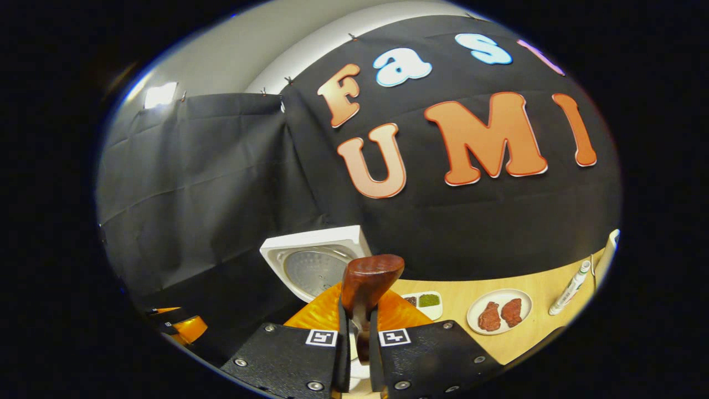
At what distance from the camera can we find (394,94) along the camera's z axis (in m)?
0.56

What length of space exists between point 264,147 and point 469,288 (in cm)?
133.2

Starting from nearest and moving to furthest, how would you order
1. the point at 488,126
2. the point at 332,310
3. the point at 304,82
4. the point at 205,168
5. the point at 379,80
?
the point at 332,310 < the point at 488,126 < the point at 379,80 < the point at 205,168 < the point at 304,82

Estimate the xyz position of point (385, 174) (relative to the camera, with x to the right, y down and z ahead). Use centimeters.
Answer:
(12.5, -13.8, 73.9)

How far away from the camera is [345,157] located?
853 mm

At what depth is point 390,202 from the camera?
774 millimetres

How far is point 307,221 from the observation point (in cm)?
101.8

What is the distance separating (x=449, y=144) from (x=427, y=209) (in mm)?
296

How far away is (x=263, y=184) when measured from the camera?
2.918 ft

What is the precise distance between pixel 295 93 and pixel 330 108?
43.9 centimetres

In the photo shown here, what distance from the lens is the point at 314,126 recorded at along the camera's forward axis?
927mm

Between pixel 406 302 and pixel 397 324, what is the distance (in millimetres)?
25

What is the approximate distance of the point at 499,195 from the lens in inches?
17.75

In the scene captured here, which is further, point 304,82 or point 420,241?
point 304,82

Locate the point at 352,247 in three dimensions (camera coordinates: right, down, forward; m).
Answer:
(-0.007, 0.079, 0.274)

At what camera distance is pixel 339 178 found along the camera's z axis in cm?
95.2

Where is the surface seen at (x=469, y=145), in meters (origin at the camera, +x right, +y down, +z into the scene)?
(0.370, -0.215, 0.466)

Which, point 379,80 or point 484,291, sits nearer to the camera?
point 484,291

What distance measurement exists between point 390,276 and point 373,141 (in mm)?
725

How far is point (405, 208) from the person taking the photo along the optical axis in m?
0.73

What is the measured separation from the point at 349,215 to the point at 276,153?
2.151ft

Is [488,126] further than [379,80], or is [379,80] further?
[379,80]

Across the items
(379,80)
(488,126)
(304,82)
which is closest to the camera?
(488,126)
